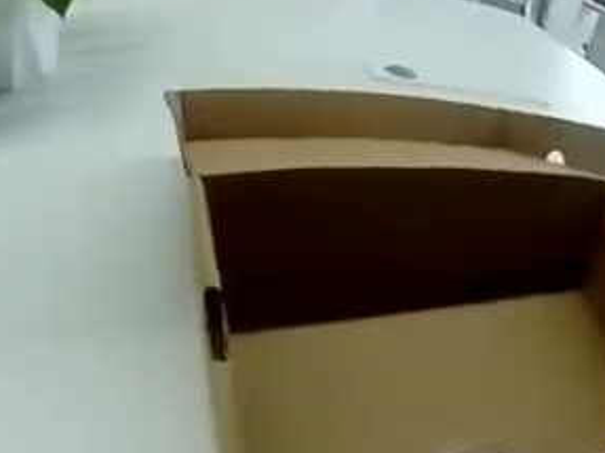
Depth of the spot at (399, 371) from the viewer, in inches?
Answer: It's roughly 9.0 inches from the lens.
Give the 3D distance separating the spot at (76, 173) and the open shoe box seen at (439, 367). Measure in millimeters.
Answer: Estimated: 296 millimeters.
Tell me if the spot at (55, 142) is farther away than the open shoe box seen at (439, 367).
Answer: yes
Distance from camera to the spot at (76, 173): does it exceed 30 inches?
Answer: no
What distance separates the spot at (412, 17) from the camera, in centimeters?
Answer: Maybe 76.4 centimeters.
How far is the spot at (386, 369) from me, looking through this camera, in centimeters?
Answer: Approximately 22.9 centimeters.
